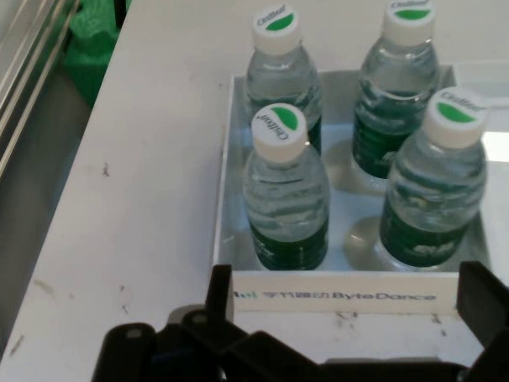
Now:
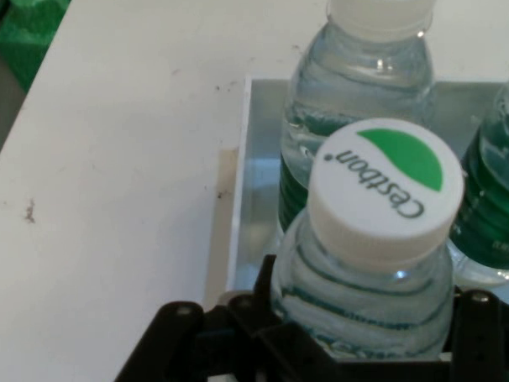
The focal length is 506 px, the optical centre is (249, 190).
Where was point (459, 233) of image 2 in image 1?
[358, 158]
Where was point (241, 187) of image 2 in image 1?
[229, 139]
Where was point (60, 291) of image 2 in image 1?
[129, 214]
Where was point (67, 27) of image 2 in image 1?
[119, 52]
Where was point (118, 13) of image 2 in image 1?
[152, 40]
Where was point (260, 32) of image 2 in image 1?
[249, 46]
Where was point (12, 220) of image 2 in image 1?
[95, 176]
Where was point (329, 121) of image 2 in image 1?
[265, 95]
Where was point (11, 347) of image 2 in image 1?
[103, 246]
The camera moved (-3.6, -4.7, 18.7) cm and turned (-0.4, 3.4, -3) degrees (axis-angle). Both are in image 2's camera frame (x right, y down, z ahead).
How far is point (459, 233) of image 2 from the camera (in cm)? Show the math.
In image 1: (358, 158)
Lens distortion: small
With the camera's turn undone = (358, 158) rotated by (0.4, -3.4, 3) degrees = (329, 160)
Parallax in x = 329 - 459 = -130 px
Pixels from centre = 329 - 249 = 80 px
Depth = (focal length · move right - pixels from centre · move ahead) / parallax = (506 · (-3.6) - 80 · 18.7) / (-130) = (-1821.6 - 1496) / (-130) = -3317.6 / (-130) = 25.5 cm
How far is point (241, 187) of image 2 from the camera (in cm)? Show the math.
In image 1: (229, 139)
Lens distortion: small
With the camera's turn undone = (229, 139) rotated by (0.4, -3.4, 3) degrees = (202, 133)
Parallax in y = 133 - 187 = -54 px
Pixels from centre = 133 - 190 = -57 px
Depth = (focal length · move down - pixels from centre · move ahead) / parallax = (506 · (-4.7) - (-57) · 18.7) / (-54) = (-2378.2 - (-1065.9)) / (-54) = -1312.3 / (-54) = 24.3 cm
